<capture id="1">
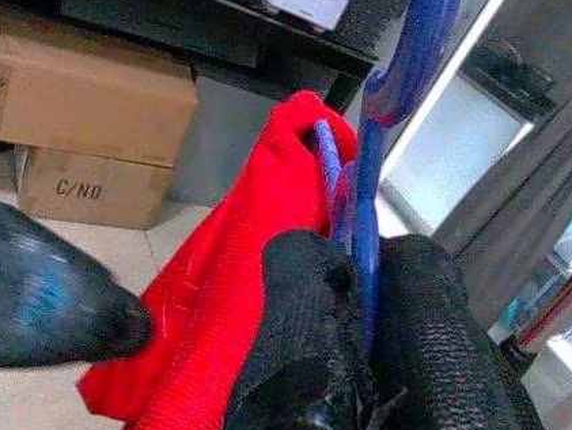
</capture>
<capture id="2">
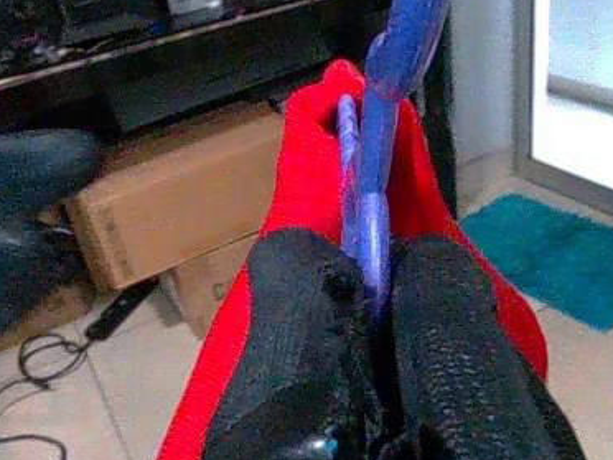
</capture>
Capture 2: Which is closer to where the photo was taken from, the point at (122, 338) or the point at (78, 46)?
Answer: the point at (78, 46)
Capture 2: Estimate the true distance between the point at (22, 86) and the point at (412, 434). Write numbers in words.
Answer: forty-four inches
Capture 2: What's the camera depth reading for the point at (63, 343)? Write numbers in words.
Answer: fifty-eight inches
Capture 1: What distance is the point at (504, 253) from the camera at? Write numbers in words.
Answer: forty-five inches
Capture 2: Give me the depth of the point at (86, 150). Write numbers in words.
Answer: seven inches
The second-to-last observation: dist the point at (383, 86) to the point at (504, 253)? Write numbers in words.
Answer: forty-six inches
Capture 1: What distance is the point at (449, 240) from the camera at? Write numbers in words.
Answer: fifty inches
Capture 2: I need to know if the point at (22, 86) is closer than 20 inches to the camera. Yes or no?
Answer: no
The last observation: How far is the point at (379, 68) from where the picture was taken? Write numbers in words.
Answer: three inches
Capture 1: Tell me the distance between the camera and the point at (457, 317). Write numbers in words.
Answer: three inches
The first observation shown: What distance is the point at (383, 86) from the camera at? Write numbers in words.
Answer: three inches
